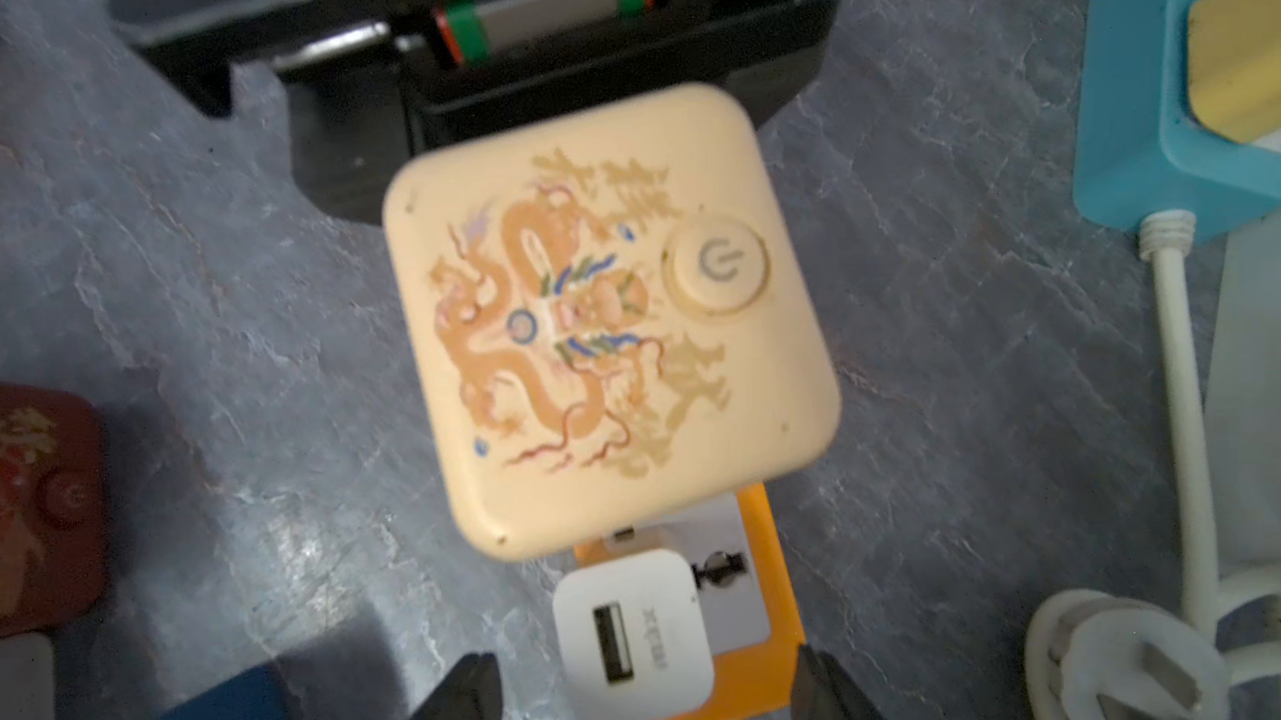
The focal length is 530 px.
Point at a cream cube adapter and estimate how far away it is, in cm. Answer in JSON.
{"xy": [600, 323], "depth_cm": 6.7}
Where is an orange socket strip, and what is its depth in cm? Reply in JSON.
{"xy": [758, 679], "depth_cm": 11.8}
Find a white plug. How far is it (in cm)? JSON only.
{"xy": [635, 631], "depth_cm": 8.9}
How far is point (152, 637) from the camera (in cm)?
14.4
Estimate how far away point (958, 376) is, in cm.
16.8
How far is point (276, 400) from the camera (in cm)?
15.5
